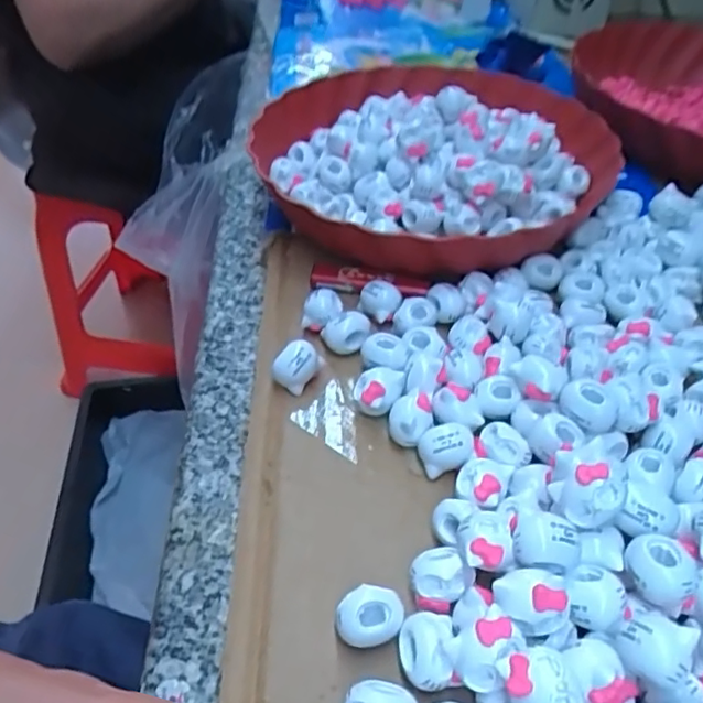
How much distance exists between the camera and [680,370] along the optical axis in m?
0.338

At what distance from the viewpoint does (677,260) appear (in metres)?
0.395

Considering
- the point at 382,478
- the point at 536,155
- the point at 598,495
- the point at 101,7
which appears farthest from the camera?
the point at 101,7

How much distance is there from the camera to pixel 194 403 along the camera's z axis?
349mm

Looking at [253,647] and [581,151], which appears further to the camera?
[581,151]

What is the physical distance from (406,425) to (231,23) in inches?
33.69

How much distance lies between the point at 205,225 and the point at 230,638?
16.50 inches

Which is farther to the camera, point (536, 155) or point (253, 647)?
point (536, 155)

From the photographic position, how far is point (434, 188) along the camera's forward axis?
1.270 feet

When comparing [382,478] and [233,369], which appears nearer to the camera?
[382,478]

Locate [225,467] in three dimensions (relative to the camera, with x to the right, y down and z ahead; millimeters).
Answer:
(-62, 57, 318)

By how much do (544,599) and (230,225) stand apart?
334 millimetres

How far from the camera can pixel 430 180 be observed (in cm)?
38.5

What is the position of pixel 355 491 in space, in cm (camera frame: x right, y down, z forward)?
(0.2, 6.6, 30.4)

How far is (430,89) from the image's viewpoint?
51.2 centimetres

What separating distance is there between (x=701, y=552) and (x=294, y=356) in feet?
0.651

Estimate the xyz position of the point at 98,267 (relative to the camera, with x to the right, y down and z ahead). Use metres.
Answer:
(-0.546, -0.182, 1.403)

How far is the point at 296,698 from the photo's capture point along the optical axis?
23.7 cm

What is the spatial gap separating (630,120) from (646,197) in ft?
0.205

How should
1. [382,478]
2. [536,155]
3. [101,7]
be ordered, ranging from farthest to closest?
[101,7] → [536,155] → [382,478]

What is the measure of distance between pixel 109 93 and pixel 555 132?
1.796 ft

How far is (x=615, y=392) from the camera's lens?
29.8cm

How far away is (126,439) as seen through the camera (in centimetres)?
111.8
